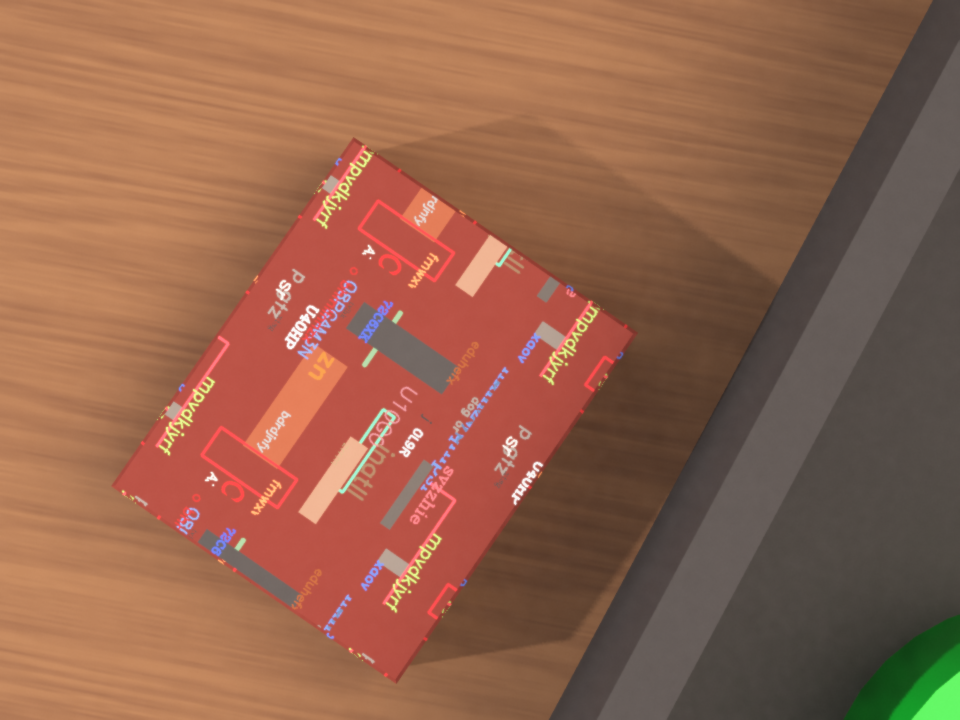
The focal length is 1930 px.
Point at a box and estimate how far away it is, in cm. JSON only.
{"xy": [374, 410], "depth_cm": 41.1}
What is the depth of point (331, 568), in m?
0.410
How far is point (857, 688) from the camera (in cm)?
43.5
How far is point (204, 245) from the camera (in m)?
0.440
